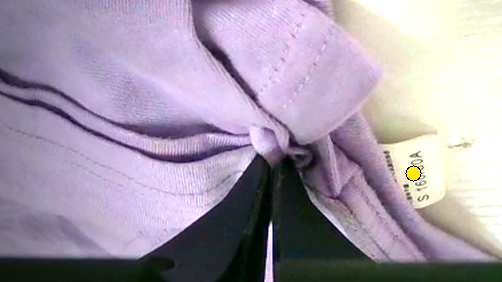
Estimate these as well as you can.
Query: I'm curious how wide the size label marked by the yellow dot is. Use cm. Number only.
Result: 1.2
